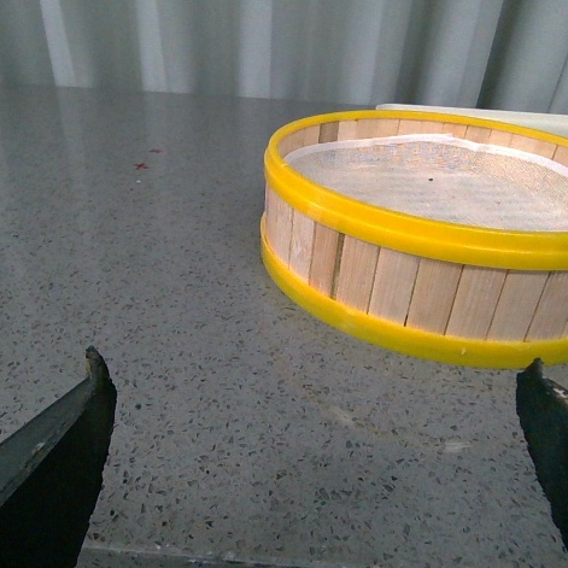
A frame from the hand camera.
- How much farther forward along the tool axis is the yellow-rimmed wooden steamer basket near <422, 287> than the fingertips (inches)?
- approx. 4.1in
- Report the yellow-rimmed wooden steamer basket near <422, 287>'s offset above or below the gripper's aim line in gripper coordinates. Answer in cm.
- down 3.6cm
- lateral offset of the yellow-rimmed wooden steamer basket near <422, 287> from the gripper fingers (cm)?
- right 5.9cm
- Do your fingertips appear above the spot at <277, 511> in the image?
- yes
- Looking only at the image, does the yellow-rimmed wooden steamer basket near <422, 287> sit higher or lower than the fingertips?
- higher
